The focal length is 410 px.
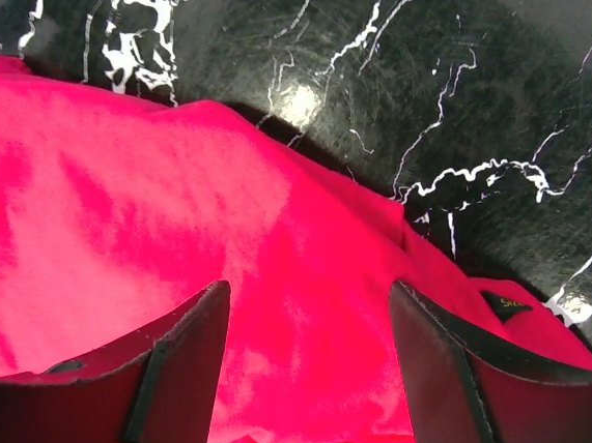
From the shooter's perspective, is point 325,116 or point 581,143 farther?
point 325,116

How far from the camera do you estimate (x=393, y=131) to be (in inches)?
6.34

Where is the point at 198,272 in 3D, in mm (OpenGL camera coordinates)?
(-45, -24, -190)

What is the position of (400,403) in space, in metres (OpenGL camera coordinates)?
(0.044, -0.076, -0.164)

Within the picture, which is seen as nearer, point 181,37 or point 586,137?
point 586,137

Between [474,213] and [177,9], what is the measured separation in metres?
0.156

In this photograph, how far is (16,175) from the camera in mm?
214

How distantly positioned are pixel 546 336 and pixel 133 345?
5.46 inches

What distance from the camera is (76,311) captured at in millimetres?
239

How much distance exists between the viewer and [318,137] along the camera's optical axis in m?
0.174

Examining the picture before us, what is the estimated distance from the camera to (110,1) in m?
0.199

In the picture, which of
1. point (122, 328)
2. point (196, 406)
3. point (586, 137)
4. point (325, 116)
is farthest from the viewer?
point (122, 328)

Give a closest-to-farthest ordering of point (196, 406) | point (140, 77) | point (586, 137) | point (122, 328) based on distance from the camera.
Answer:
point (196, 406)
point (586, 137)
point (140, 77)
point (122, 328)

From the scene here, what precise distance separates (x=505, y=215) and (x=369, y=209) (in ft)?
0.170

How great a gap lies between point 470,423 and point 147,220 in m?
0.164

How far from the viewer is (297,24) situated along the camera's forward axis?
0.166m

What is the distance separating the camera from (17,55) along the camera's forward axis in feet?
0.758

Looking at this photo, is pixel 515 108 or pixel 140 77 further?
pixel 140 77

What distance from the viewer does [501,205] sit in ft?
0.497

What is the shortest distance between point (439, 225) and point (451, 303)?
3.4 centimetres

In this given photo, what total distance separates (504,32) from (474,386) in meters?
0.123

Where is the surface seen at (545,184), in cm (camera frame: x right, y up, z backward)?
(9.1, 1.4, -14.4)

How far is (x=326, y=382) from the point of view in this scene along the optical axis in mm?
171
